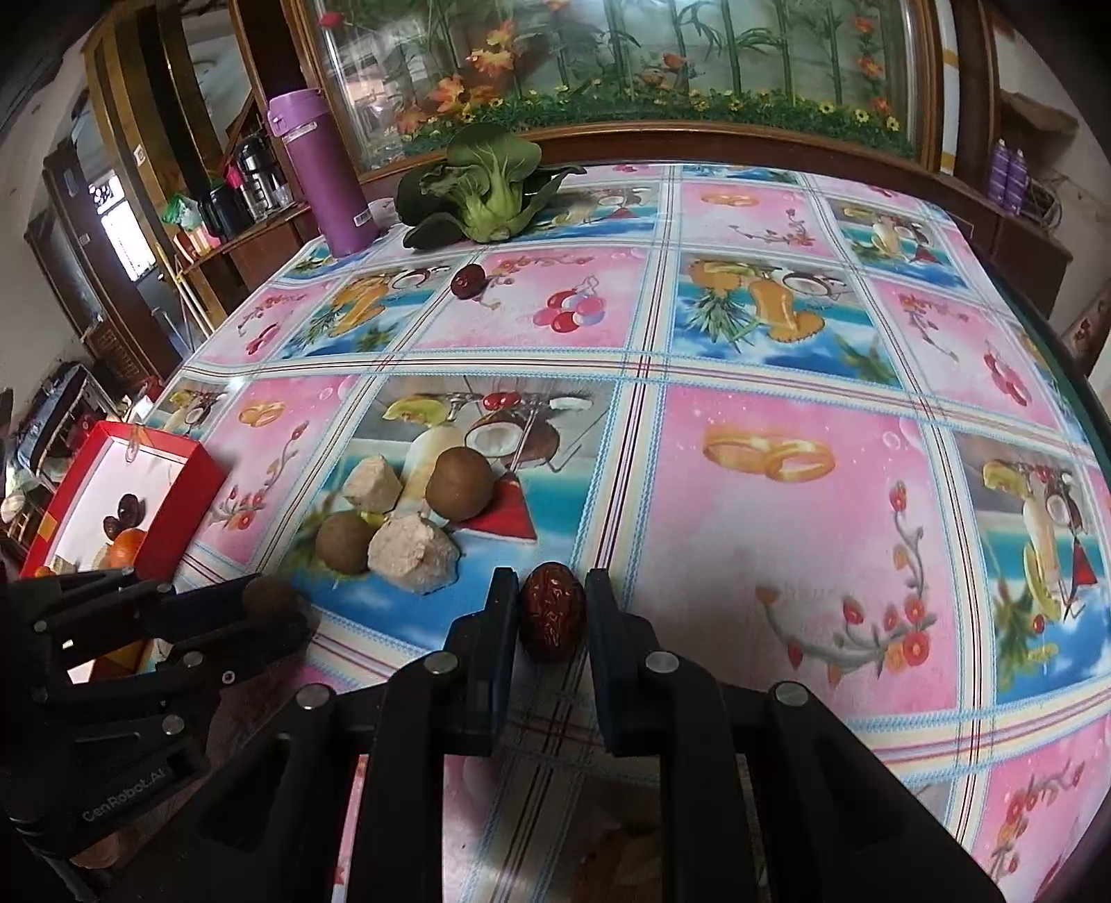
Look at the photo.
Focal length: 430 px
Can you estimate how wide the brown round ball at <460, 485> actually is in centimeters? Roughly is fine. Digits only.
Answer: 2
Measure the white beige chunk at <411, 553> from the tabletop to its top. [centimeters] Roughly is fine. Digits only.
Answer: 2
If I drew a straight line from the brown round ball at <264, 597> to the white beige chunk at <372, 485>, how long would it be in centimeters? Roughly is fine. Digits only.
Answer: 6
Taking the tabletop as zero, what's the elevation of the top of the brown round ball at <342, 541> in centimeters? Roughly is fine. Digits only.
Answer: 2
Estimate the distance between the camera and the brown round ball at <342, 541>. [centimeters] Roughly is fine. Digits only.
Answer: 13
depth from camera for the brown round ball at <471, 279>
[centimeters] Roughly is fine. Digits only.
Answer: 26
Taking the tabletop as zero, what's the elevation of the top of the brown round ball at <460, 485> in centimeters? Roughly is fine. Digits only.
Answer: 2
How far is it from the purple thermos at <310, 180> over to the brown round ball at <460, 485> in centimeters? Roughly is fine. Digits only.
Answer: 43
